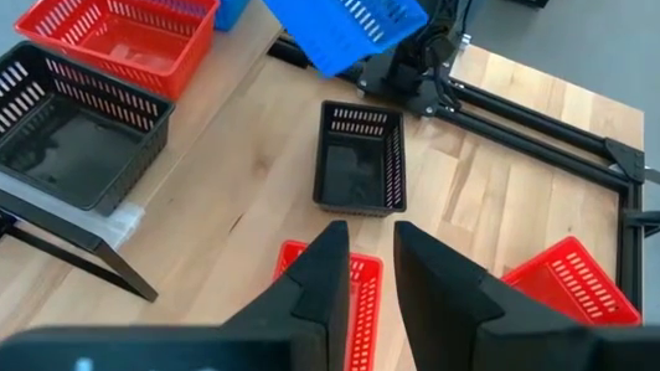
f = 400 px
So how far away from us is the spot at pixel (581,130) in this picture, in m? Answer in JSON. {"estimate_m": 0.621}
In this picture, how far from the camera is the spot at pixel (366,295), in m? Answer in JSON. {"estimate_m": 0.447}
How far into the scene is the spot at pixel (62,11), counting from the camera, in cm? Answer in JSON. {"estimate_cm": 37.2}
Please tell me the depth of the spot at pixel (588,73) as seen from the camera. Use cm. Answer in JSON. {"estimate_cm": 186.8}
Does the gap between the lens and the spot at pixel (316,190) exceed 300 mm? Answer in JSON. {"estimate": true}
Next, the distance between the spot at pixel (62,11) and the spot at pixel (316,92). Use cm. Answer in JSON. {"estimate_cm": 33.6}
